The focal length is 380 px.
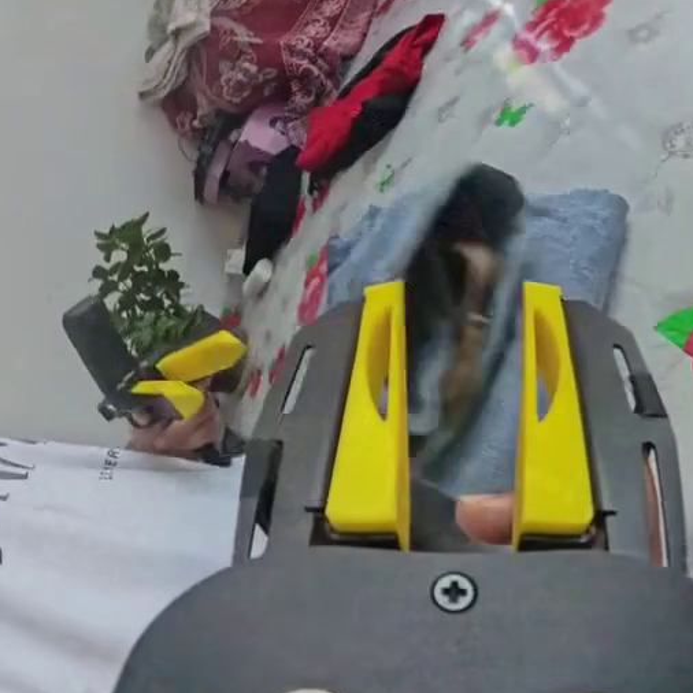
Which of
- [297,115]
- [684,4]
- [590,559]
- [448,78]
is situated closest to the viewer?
[590,559]

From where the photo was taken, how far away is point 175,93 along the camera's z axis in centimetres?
110.7

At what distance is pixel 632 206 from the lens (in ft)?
0.627

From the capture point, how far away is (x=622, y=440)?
2.39 inches

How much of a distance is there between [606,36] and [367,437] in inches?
15.36

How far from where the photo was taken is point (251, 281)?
0.999m

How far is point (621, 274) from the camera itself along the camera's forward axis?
0.193 m

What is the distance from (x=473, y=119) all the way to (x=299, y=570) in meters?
0.454

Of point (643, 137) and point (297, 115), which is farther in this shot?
point (297, 115)

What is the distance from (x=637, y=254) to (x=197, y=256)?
131.2cm

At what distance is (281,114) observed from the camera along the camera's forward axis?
0.979 meters

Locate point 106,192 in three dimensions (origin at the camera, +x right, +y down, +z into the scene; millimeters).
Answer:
(-832, -470, 1127)

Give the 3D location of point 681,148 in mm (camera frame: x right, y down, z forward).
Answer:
(207, -123, 159)

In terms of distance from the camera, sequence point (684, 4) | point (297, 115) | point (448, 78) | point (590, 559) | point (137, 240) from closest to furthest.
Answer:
point (590, 559), point (684, 4), point (448, 78), point (137, 240), point (297, 115)

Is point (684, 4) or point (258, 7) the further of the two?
point (258, 7)

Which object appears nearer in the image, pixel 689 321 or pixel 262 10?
pixel 689 321

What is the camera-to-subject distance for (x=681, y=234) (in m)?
0.159

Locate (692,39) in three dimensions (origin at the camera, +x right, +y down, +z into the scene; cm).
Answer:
(24.2, -22.5, 14.2)

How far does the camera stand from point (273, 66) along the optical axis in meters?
0.869

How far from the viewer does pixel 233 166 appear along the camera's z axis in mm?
1080

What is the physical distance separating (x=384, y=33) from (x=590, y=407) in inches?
42.47

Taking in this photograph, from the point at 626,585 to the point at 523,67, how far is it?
1.478ft

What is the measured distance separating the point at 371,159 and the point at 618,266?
0.500 meters
